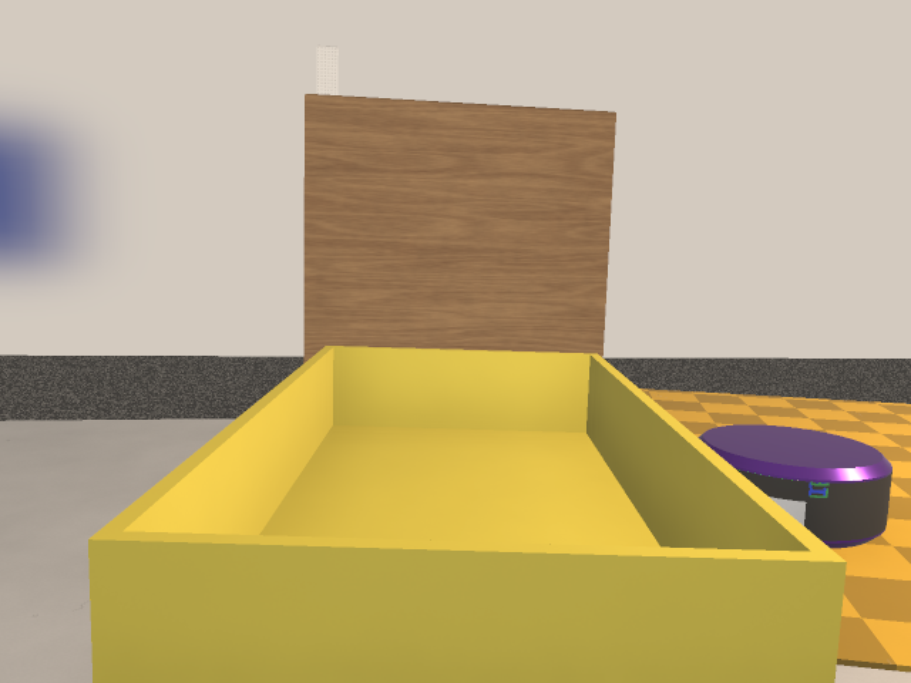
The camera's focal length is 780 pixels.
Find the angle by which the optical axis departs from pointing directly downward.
82°.

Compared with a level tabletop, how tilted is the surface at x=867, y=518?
90°.

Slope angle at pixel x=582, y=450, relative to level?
0°.

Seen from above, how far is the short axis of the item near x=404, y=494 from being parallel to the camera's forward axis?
90°.

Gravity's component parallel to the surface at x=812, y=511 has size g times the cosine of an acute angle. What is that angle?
0°.

